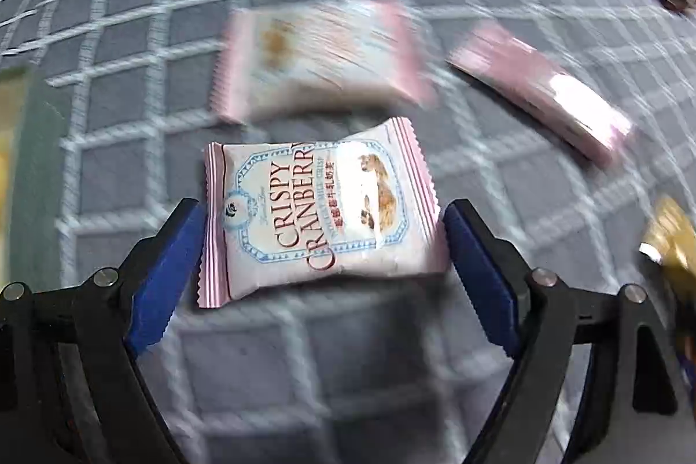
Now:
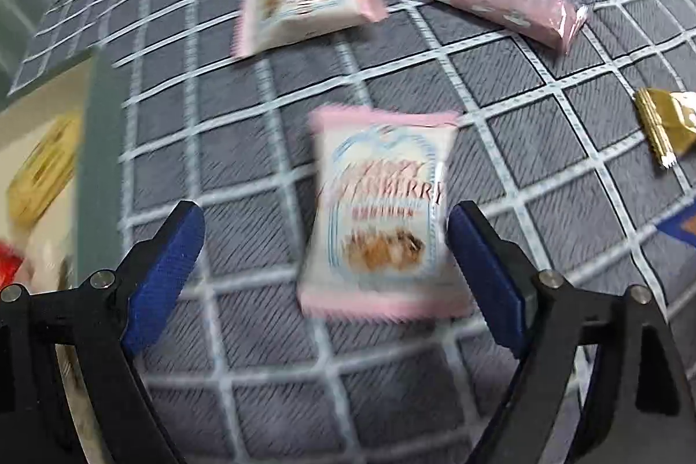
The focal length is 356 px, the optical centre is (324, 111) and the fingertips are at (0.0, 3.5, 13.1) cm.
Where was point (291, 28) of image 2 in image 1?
[307, 94]
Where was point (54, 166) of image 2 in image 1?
out of view
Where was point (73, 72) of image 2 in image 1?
[0, 94]
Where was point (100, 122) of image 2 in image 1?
[33, 171]
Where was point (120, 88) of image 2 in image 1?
[58, 121]
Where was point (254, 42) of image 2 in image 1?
[248, 100]
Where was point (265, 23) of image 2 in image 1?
[266, 75]
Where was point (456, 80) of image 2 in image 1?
[501, 195]
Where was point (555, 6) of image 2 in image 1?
[605, 116]
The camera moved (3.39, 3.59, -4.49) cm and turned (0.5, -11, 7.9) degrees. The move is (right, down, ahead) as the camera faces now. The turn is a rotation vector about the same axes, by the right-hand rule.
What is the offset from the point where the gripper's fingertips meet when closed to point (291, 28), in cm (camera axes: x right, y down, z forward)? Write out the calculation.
Match in image 1: (307, 94)
Lens distortion: small
Without the rotation = (307, 94) rotated by (-0.5, 11, -7.9) degrees = (373, 95)
Disparity in x = 373 - 291 = 82 px
Pixels from centre = 373 - 324 = 49 px
Depth = (focal length × move right - pixels from centre × move ahead) / disparity = (356 × 3.39 - 49 × (-4.49)) / 82 = (1206.84 - (-220.01)) / 82 = 1426.85 / 82 = 17.4 cm
Right of the camera = (x - centre x) × depth / focal length = (291 - 324) × 17.4 / 356 = -1.6 cm
Down from the camera = (y - centre y) × depth / focal length = (28 - 111) × 17.4 / 356 = -4.1 cm
Offset = (right, down, depth) - fingertips = (-1.6, -4.1, 17.4) - (0.0, 3.5, 13.1) = (-1.6, -7.6, 4.3) cm
Would closing now pinch that exact spot? no
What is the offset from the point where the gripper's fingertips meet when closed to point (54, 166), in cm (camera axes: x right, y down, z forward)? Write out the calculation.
Match in image 1: out of view, so can't triangulate
Depth by eye ≈ 16.1 cm
Right of the camera ≈ -15.6 cm
Down from the camera ≈ 3.2 cm
Offset = (right, down, depth) - fingertips = (-15.6, 3.2, 16.1) - (0.0, 3.5, 13.1) = (-15.6, -0.3, 3.0) cm
Would closing now pinch that exact spot? no
